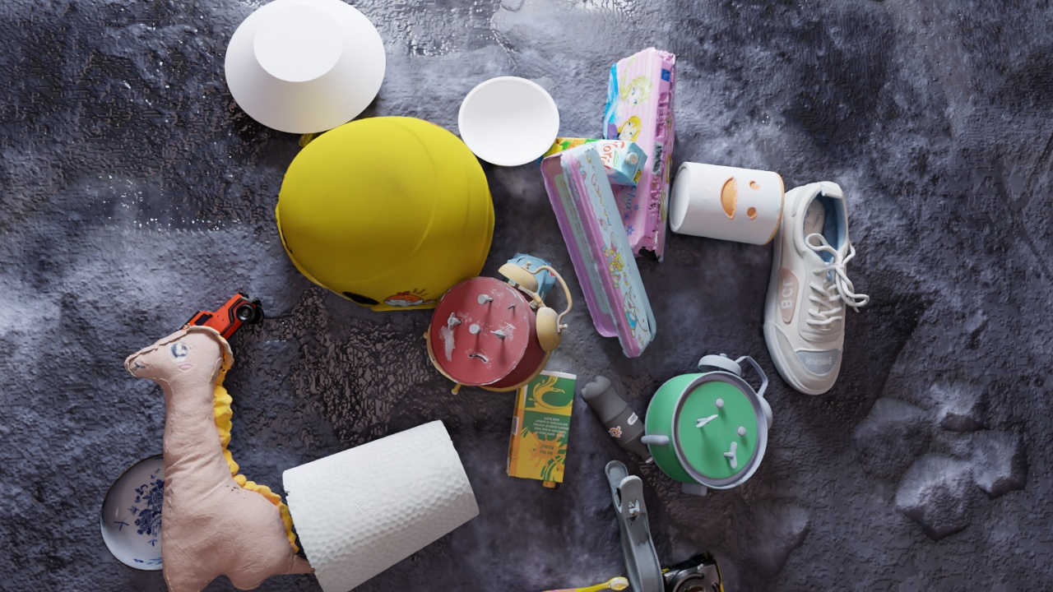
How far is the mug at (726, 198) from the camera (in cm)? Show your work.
Edge pixels: (670, 194), (782, 209)
Real span ≈ 12.6 cm
Span in the image = √((782 − 670)² + (209 − 194)²) = 113 px
Focal length ≈ 750 px
Distance = focal length × real span / span in the image = 750 × 12.6 / 113 = 83.6 cm
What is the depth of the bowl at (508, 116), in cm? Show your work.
Edge pixels: (457, 120), (559, 120)
Real span ≈ 11.4 cm
Span in the image = 559 − 457 = 102 px
Distance = focal length × real span / span in the image = 750 × 11.4 / 102 = 83.8 cm
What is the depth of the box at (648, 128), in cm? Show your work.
Edge pixels: (641, 50), (637, 254)
Real span ≈ 23.1 cm
Span in the image = √((641 − 637)² + (254 − 50)²) = 204 px
Distance = focal length × real span / span in the image = 750 × 23.1 / 204 = 84.9 cm
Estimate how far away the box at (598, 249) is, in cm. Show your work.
Edge pixels: (565, 150), (636, 356)
Real span ≈ 22.4 cm
Span in the image = √((636 − 565)² + (356 − 150)²) = 218 px
Distance = focal length × real span / span in the image = 750 × 22.4 / 218 = 77.1 cm
